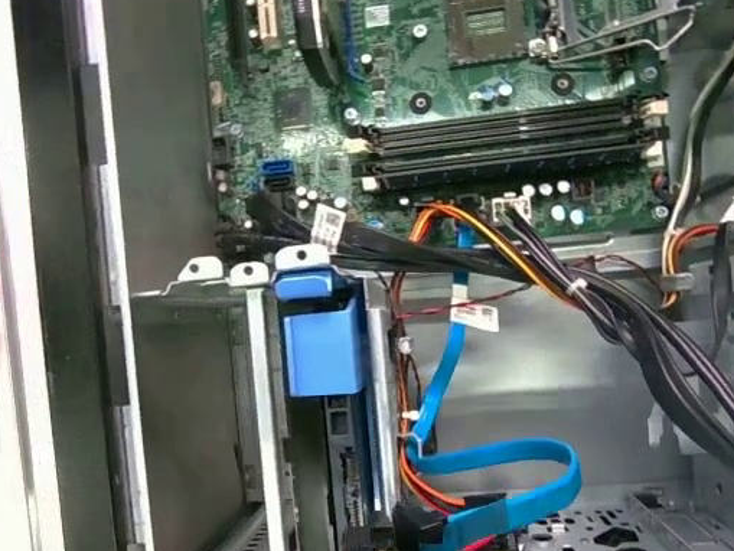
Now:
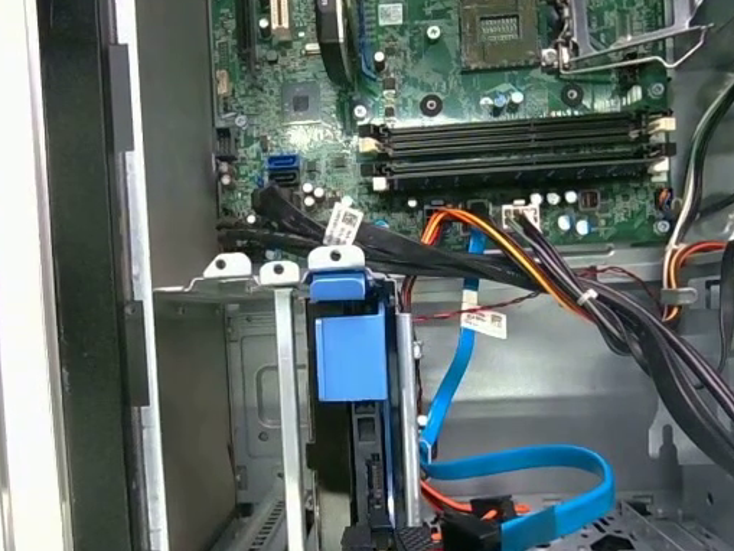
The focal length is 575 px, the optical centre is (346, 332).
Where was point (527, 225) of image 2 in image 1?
[516, 218]
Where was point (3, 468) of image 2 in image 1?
[28, 468]
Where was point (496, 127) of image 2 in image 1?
[486, 121]
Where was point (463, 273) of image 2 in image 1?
[451, 267]
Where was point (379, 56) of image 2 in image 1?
[366, 58]
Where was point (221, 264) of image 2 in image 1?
[194, 268]
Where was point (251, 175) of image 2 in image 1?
[248, 181]
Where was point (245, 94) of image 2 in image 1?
[240, 103]
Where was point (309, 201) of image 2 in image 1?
[303, 204]
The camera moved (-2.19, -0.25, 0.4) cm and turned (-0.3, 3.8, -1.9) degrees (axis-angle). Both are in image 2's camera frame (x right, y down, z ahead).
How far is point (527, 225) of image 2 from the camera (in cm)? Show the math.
In image 1: (516, 218)
Lens distortion: small
With the camera's turn undone = (516, 218) rotated by (0.3, -3.8, 1.9) degrees = (479, 222)
Shift in x = 479 - 527 = -48 px
Pixels from centre = 479 - 346 = 133 px
Depth = (focal length * move right - pixels from centre * move ahead) / shift = (575 * (-2.19) - 133 * 0.4) / (-48) = (-1259.25 - 53.2) / (-48) = -1312.45 / (-48) = 27.3 cm
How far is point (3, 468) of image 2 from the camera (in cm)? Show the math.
In image 1: (28, 468)
Lens distortion: small
With the camera's turn undone = (28, 468) rotated by (0.3, -3.8, 1.9) degrees = (-28, 459)
Shift in x = -28 - 3 = -31 px
Pixels from centre = -28 - 346 = -374 px
Depth = (focal length * move right - pixels from centre * move ahead) / shift = (575 * (-2.19) - (-374) * 0.4) / (-31) = (-1259.25 - (-149.6)) / (-31) = -1109.65 / (-31) = 35.8 cm
